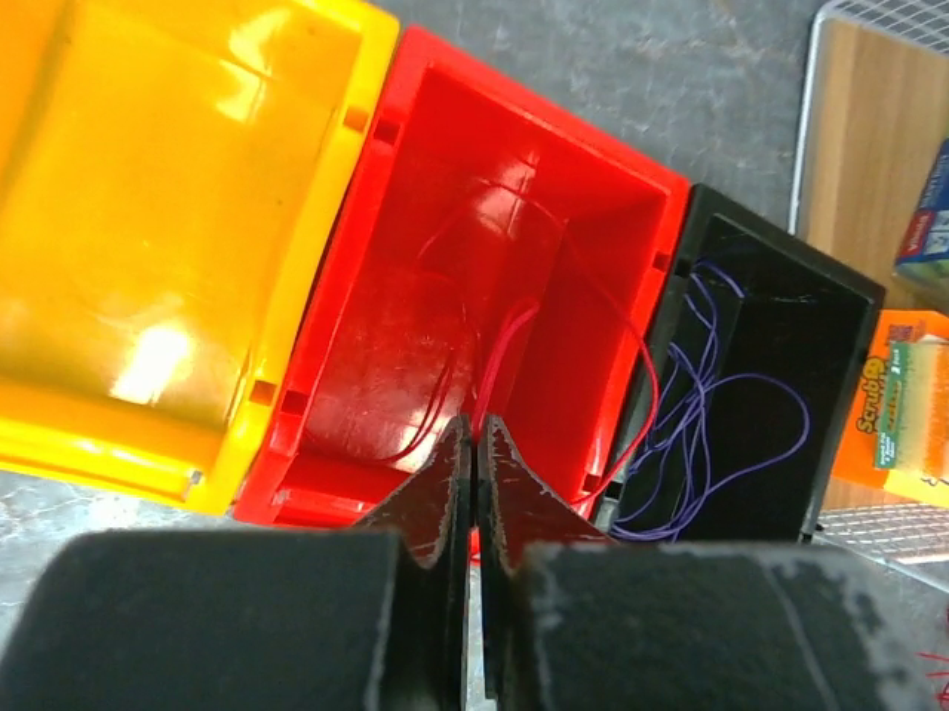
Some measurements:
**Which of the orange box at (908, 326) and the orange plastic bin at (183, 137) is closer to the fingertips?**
the orange plastic bin

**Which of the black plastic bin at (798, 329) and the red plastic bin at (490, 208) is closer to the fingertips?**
the red plastic bin

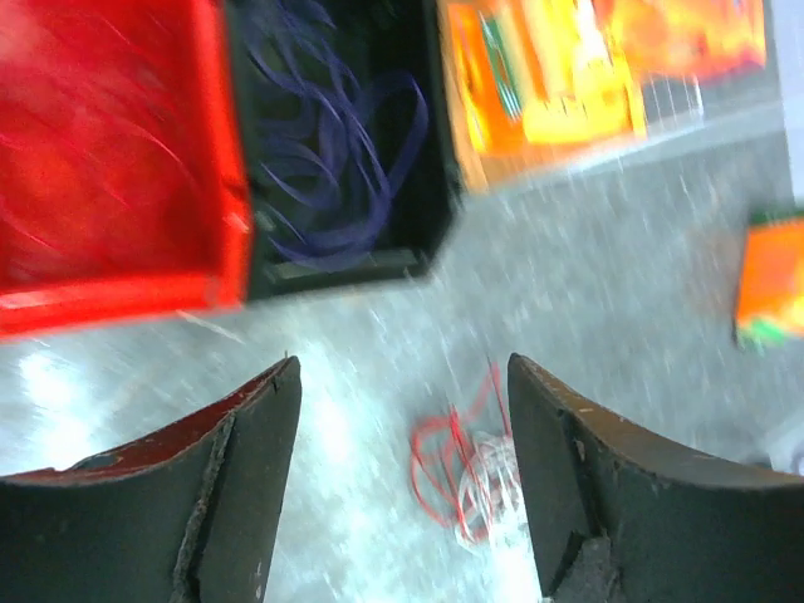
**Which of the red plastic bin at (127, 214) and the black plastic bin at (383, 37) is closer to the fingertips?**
the red plastic bin

